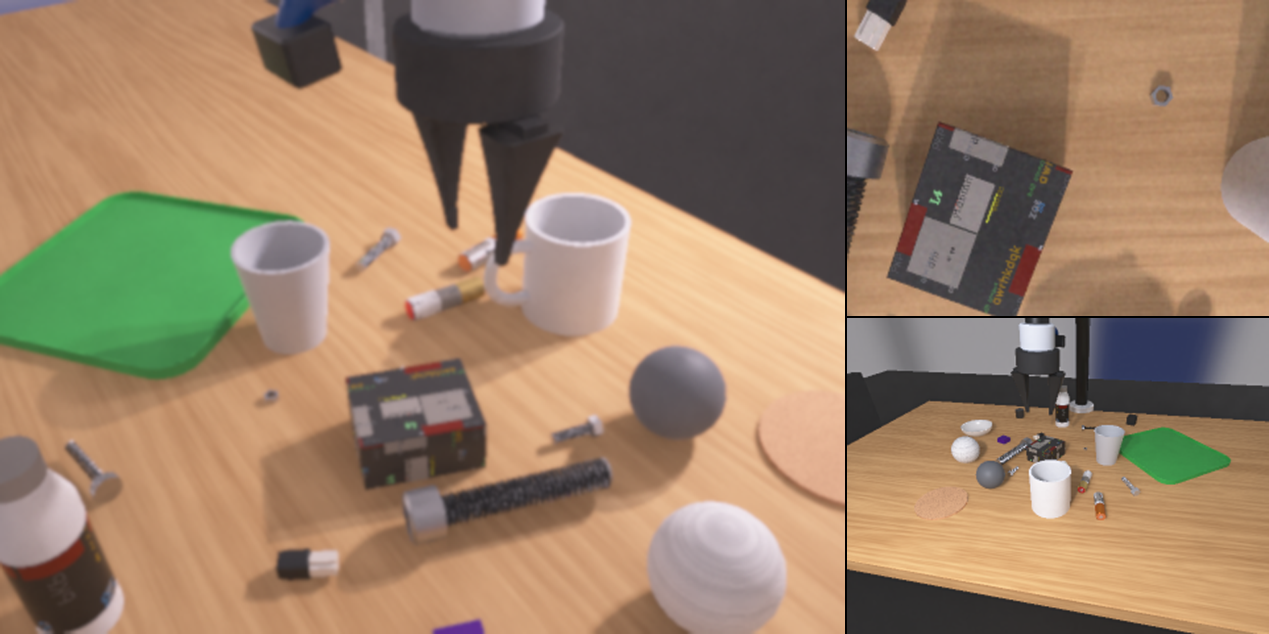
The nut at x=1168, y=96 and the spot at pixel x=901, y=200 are 15.2 cm apart.
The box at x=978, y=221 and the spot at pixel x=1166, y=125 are 11.4 cm apart.
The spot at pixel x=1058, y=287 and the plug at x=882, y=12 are 17.1 cm apart.
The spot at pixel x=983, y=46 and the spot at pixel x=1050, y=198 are 9.1 cm apart.
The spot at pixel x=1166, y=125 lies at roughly 25.9 cm from the camera.
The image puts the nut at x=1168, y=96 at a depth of 25.4 cm.
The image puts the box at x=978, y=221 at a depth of 21.1 cm.
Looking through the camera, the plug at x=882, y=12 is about 23.0 cm away.
